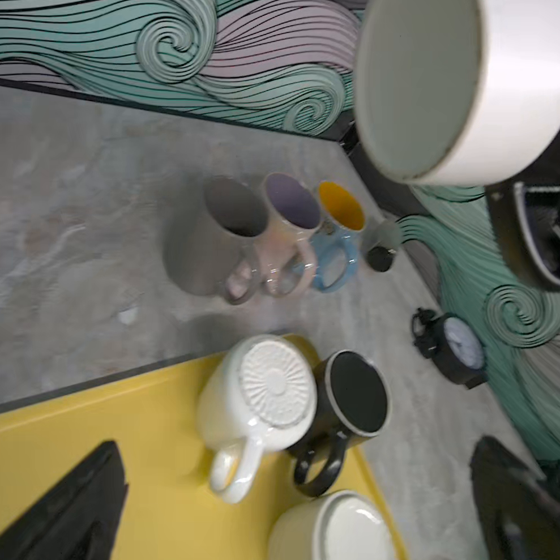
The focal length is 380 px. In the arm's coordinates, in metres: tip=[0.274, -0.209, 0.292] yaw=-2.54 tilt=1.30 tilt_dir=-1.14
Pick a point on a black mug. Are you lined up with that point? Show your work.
Black mug: at (354, 398)
Going straight down, the gripper lands: below the picture
Gap right in the picture ≈ 0.182 m
Gap up in the picture ≈ 0.124 m
Picture right, in the arm's axes = (cos(yaw), sin(yaw)) = (cos(-2.54), sin(-2.54)) = (-0.824, -0.566)
Picture up, in the arm's axes = (-sin(yaw), cos(yaw)) = (0.566, -0.824)
Move = gap right * picture right + gap up * picture up = 0.182 * (-0.824, -0.566) + 0.124 * (0.566, -0.824) = (-0.080, -0.205) m
Target = tip + move = (0.274, -0.209) + (-0.080, -0.205) = (0.194, -0.414) m
Distance to move = sqrt((-0.080)^2 + (-0.205)^2) = 0.220 m
Lined up (within 0.02 m)? 0.220 >= 0.02, so no
